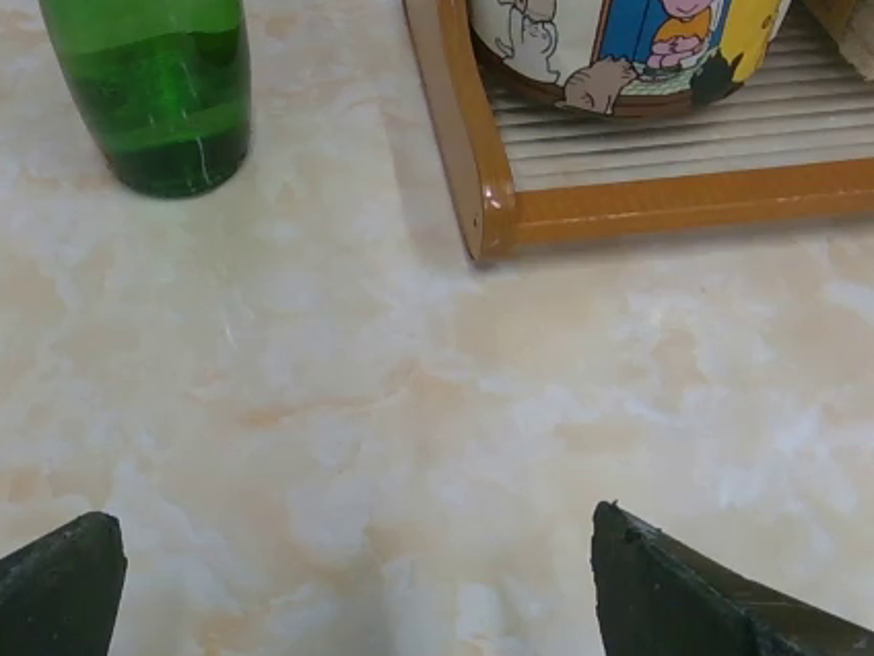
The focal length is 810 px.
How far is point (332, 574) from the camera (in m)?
0.234
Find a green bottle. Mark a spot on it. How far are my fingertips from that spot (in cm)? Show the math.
Where the fingertips would meet: pixel (351, 530), depth ≈ 14.9 cm
Green bottle: pixel (141, 3), depth ≈ 24.9 cm
Forward = object depth - fingertip depth = 24.9 - 14.9 = 10.0 cm
Right of the fingertips ≈ -6.5 cm
Down from the fingertips ≈ -15.1 cm
Distance = √(forward² + right² + down²) = √(10.0² + (-6.5)² + (-15.1)²) = 19.2 cm
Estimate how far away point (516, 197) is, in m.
0.274
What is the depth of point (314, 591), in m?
0.232
